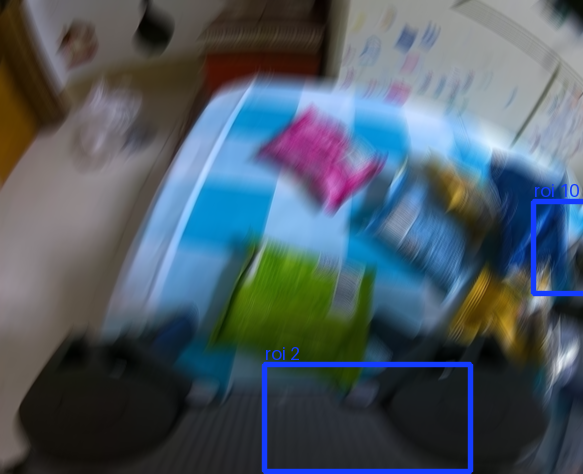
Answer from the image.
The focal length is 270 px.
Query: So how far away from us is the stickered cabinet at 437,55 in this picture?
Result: around 19.1 centimeters
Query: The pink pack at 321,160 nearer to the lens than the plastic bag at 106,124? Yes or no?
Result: yes
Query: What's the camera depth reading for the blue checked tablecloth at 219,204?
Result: around 18.5 centimeters
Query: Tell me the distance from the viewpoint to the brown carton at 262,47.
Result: around 35.9 centimeters
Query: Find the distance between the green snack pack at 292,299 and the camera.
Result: around 14.2 centimeters
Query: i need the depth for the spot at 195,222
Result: around 17.8 centimeters
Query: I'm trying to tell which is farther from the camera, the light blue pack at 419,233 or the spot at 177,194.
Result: the spot at 177,194
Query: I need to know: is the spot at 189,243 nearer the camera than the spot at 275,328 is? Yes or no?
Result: no
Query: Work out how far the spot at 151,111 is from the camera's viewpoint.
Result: around 66.6 centimeters
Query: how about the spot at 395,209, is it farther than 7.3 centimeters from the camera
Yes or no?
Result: yes
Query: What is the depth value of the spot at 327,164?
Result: around 18.3 centimeters
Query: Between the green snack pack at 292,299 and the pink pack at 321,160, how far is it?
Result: around 10.2 centimeters
